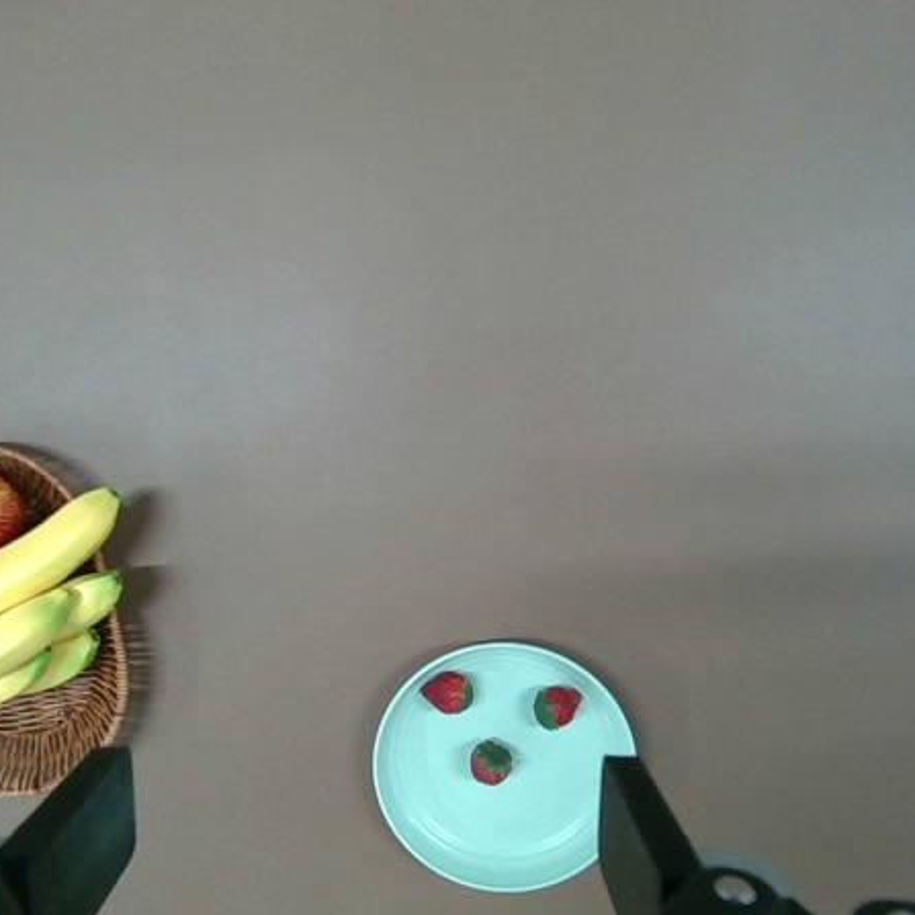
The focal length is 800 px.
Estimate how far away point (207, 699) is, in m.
0.636
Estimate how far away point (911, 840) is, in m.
0.610
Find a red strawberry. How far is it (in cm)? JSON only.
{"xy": [449, 694], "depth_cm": 59.3}
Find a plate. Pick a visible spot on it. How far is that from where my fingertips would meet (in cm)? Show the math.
Where the fingertips would meet: pixel (368, 800), depth ≈ 16.4 cm
Plate: pixel (523, 834), depth ≈ 62.4 cm
Ahead = object depth - fingertip depth = 62.4 - 16.4 = 46.0 cm
Right of the fingertips ≈ 9.3 cm
Down from the fingertips ≈ 20.2 cm
Total distance = √(ahead² + right² + down²) = √(46.0² + 9.3² + 20.2²) = 51.1 cm
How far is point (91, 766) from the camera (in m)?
0.139
